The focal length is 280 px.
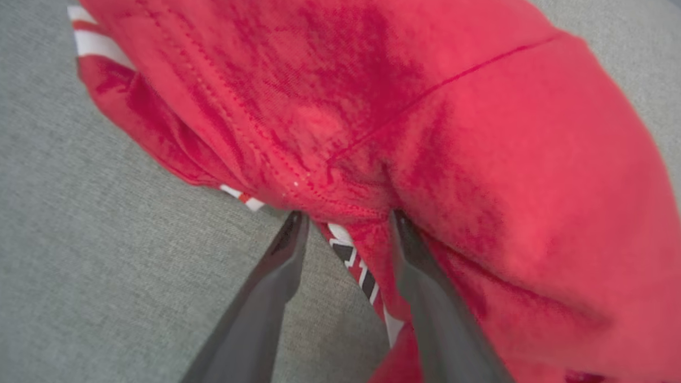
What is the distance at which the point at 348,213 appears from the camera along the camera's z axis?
0.357ft

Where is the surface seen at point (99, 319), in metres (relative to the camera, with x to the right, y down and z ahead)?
(-0.105, 0.056, 0.115)

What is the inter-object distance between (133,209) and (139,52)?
7.1cm

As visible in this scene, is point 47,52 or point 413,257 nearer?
point 413,257

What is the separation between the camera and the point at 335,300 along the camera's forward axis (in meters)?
0.127

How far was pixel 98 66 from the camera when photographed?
0.087 metres

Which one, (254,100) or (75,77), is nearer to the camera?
(254,100)

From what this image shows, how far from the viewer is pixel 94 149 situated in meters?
0.121

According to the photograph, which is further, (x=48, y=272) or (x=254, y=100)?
(x=48, y=272)

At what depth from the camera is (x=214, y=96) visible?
85 mm

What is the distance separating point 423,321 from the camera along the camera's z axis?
0.234 ft

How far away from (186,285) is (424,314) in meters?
0.102

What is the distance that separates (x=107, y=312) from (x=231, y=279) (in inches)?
2.17

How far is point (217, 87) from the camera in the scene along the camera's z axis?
0.280 ft

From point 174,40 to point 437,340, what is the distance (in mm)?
107

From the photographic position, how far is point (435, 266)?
80 millimetres

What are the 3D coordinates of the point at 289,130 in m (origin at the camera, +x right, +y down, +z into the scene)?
(-0.017, -0.020, 0.090)
